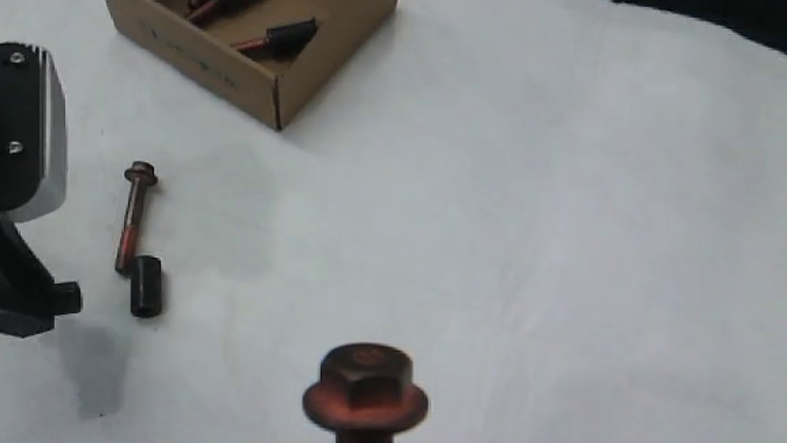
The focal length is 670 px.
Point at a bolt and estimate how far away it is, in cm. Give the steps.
Pixel: (139, 173)
Endpoints: (132, 262), (142, 161)
Size in the image = √((142 - 132)² + (262 - 161)²) = 101 px
Physical size ≈ 6.6 cm
Depth = focal length · physical size / size in the image = 670 · 6.6 / 101 = 43.8 cm
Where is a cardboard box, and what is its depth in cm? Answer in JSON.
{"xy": [270, 87], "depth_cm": 43.5}
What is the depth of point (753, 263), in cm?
45.1
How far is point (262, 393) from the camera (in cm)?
39.6
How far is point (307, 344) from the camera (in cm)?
41.0
